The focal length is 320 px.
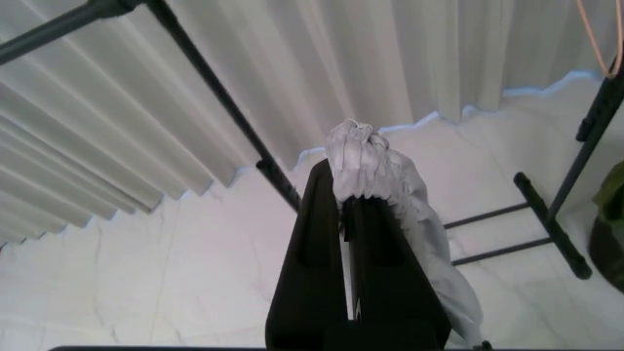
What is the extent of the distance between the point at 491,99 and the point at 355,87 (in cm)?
60.7

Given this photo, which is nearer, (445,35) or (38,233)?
(445,35)

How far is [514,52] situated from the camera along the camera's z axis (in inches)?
48.84

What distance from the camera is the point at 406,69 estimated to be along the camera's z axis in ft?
4.193

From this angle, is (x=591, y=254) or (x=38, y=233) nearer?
(x=591, y=254)

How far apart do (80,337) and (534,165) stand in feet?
7.158

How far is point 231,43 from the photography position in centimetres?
116.0

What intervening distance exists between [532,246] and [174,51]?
144.1cm

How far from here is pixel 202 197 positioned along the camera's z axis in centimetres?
175.1

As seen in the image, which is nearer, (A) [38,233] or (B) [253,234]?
(B) [253,234]

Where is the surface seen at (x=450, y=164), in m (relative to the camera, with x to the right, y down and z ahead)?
(0.603, -0.048, 1.358)

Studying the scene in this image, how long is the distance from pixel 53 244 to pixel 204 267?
1194 millimetres

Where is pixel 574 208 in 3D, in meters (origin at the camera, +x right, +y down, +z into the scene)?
(0.926, 0.116, 1.101)

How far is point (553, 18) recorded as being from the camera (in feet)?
3.707

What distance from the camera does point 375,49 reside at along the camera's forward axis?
4.010 feet

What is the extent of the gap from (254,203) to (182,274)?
19.03 inches

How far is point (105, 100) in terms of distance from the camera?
1.284 meters

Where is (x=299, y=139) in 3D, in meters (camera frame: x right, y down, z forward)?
(-0.055, -0.180, 1.605)

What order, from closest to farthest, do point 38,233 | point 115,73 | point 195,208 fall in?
point 115,73
point 195,208
point 38,233

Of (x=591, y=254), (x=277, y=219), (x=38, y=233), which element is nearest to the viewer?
(x=591, y=254)

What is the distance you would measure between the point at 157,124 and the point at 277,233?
71.5 centimetres

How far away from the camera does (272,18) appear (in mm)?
1086

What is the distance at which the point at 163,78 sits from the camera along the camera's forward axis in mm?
1249
